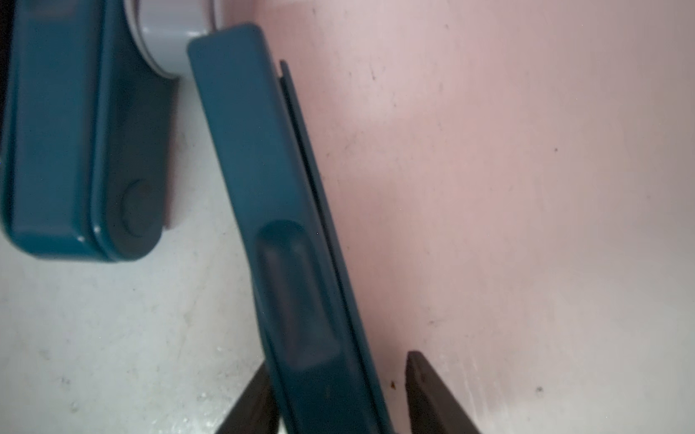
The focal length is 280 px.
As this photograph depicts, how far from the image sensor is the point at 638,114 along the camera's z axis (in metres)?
0.11

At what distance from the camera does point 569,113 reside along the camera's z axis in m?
0.11

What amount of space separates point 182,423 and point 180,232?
0.06m

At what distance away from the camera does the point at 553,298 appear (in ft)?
0.35

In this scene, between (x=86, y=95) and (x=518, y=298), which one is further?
(x=518, y=298)

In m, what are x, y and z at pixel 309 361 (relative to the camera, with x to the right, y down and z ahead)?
(-0.009, 0.033, 0.070)

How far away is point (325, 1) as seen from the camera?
0.332 ft

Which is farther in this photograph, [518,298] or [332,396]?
[518,298]

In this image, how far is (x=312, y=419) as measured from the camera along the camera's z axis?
7.1cm

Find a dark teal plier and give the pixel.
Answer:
(285,218)

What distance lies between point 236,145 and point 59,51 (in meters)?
0.05

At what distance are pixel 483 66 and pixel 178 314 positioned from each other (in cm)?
13.9

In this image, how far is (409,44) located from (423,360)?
10.3 cm

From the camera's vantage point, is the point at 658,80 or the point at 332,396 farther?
the point at 658,80

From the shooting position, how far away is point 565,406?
0.345 feet

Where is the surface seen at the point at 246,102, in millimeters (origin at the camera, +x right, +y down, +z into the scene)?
(-27, -28, 72)

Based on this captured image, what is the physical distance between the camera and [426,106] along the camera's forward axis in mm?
103

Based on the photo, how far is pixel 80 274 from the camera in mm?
96
